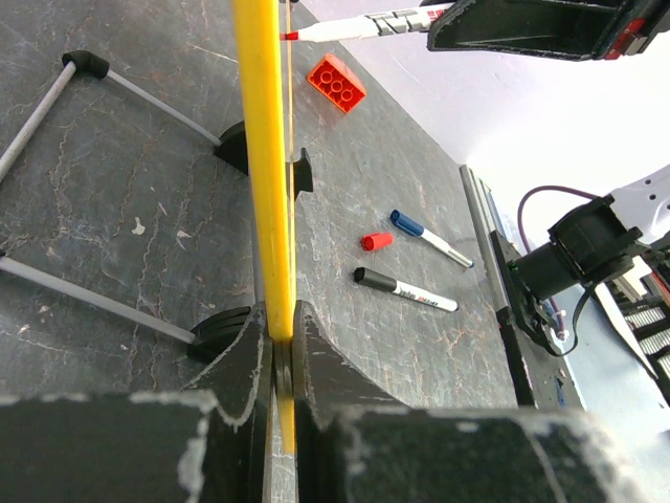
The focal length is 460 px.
<question>What's the depth of the red marker at pixel 411,20 in this frame? Measure in mm. Use a full sentence.</question>
<answer>From where the picture was taken, the red marker at pixel 411,20 is about 206 mm away.</answer>
<question>Which side would I find the red marker at pixel 411,20 on relative to my fingers, left or right? Use a full sentence.</question>
<answer>From the hand's current position, the red marker at pixel 411,20 is to the right.</answer>
